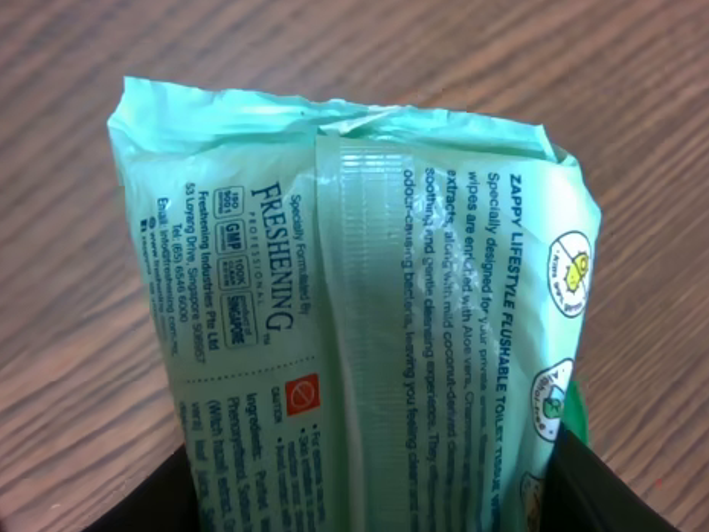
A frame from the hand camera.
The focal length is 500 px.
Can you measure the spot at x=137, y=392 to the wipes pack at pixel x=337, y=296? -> approximately 142 millimetres
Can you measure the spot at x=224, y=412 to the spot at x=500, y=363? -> approximately 37 millimetres
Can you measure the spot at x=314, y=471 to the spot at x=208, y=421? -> approximately 16 millimetres
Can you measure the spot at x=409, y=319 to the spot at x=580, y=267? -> approximately 24 millimetres
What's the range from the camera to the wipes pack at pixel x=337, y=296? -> approximately 64 millimetres
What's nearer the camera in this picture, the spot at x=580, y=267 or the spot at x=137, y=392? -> the spot at x=580, y=267
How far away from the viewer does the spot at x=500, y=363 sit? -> approximately 65 millimetres
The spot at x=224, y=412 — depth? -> approximately 64 millimetres
